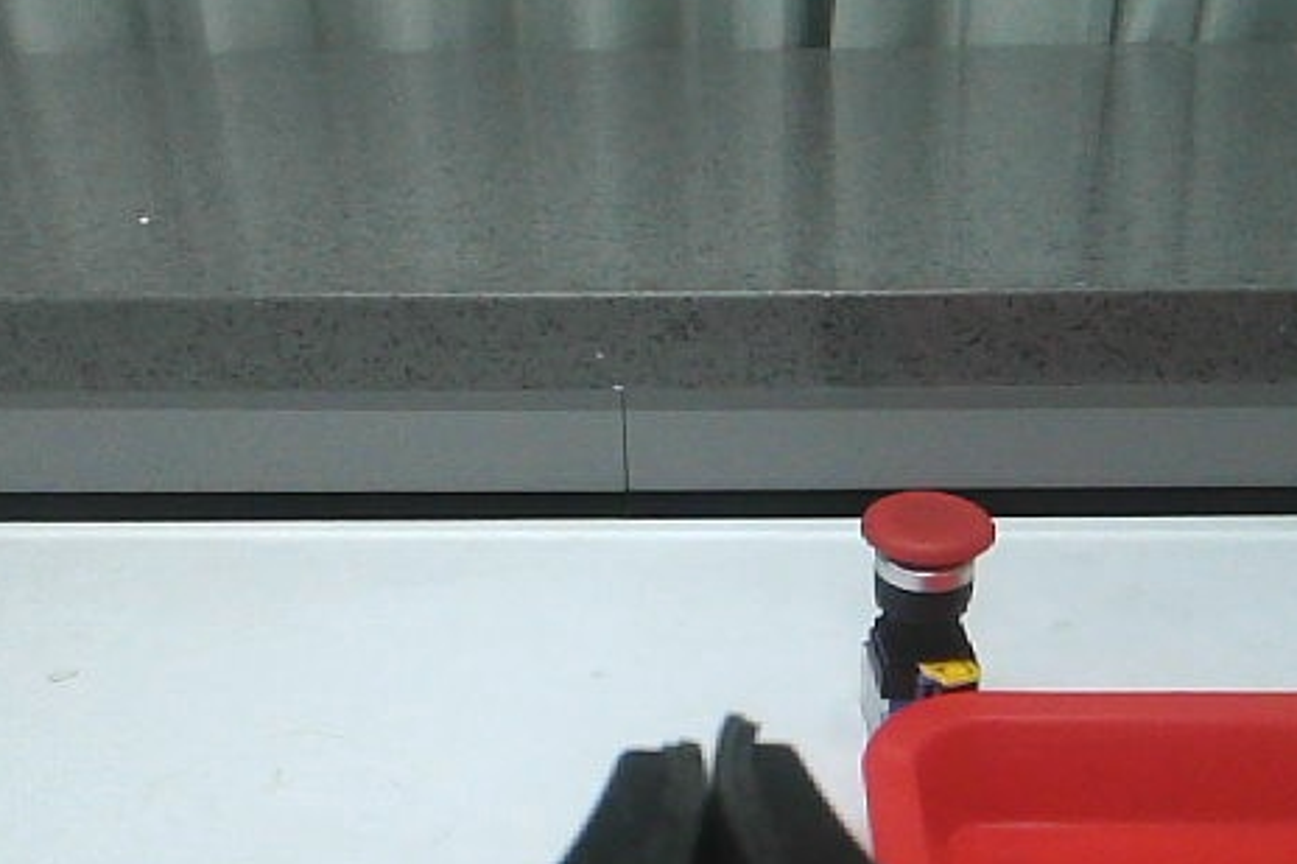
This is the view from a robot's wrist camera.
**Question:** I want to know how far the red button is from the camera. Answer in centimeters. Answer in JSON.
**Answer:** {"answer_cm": 39.3}

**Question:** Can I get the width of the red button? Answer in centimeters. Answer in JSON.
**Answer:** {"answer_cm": 3.7}

